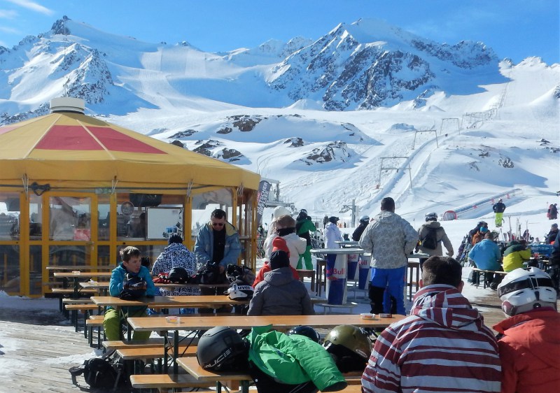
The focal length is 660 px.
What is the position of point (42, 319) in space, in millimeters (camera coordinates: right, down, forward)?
(-2870, 1492, 7934)

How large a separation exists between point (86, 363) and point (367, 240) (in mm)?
3264

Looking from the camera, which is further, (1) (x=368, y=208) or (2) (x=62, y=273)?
(1) (x=368, y=208)

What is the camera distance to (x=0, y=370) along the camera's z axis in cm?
533

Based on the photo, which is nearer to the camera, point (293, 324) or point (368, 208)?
point (293, 324)

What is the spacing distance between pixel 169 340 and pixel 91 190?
5219 millimetres

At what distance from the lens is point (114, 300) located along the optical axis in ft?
17.8

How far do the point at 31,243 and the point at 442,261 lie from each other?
800 cm

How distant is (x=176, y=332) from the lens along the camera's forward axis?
405 cm

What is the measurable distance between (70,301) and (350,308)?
11.7 ft

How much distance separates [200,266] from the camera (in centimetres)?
756

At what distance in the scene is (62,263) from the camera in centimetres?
964

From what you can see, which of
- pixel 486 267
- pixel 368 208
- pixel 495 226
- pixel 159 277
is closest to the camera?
pixel 159 277

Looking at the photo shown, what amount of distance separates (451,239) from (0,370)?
1942cm

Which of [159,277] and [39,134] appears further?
[39,134]

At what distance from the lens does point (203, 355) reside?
11.0ft

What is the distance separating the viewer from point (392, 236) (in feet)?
22.6

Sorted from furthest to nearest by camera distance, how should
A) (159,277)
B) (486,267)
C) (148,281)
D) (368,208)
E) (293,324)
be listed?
(368,208)
(486,267)
(159,277)
(148,281)
(293,324)

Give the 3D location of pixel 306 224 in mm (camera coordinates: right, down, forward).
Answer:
(443, 455, 10805)

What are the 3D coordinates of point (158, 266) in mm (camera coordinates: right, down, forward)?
(-1330, 762, 7191)

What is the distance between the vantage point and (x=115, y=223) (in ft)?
31.9

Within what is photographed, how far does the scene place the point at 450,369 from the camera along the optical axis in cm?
250

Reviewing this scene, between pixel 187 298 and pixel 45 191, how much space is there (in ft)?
15.3
